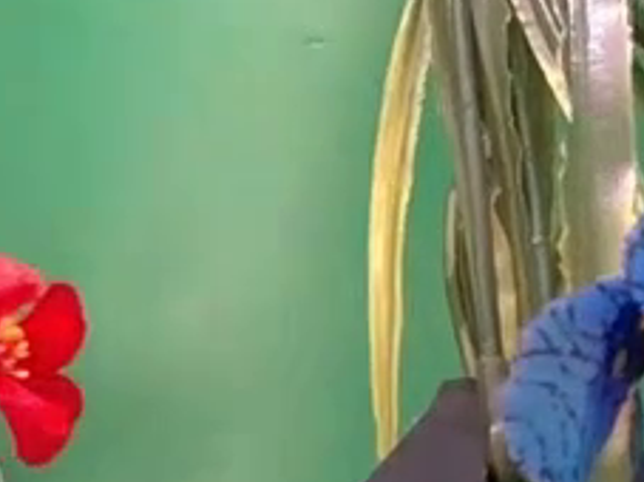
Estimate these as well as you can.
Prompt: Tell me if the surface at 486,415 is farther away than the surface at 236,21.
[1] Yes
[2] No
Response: 2

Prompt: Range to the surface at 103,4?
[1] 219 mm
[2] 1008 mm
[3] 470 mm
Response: 3

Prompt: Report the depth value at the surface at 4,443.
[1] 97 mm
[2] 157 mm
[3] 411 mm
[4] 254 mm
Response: 3

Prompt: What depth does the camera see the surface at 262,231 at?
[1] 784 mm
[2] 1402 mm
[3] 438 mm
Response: 3

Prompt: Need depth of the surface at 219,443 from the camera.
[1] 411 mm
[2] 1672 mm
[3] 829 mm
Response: 1

